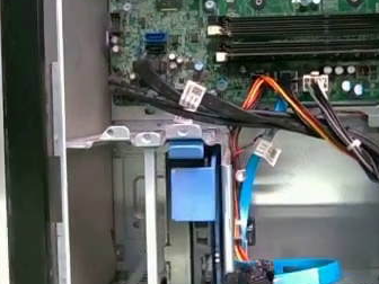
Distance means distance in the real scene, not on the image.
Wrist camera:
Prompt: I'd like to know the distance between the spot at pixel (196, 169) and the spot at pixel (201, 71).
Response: about 14.7 cm

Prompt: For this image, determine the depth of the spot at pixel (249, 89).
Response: about 34.2 cm

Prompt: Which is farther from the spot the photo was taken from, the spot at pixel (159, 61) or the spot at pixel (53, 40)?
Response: the spot at pixel (159, 61)

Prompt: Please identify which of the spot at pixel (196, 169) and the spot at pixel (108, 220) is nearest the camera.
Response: the spot at pixel (196, 169)

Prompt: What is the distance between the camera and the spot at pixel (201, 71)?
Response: about 34.9 cm

